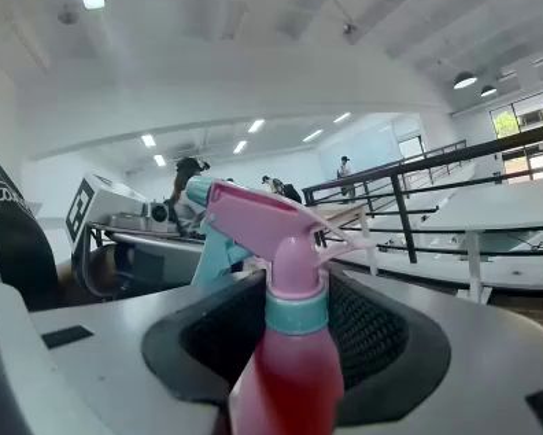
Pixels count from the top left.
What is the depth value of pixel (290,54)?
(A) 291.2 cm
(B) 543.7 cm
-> (A) 291.2 cm
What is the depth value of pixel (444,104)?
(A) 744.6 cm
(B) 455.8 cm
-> (B) 455.8 cm
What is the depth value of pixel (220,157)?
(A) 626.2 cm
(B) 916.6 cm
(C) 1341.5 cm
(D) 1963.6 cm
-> (A) 626.2 cm
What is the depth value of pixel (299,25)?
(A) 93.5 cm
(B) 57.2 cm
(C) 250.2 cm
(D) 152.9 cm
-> (C) 250.2 cm
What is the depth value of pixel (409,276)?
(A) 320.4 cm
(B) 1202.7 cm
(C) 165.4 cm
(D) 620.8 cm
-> (C) 165.4 cm
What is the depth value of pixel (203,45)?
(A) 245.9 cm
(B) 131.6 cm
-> (A) 245.9 cm
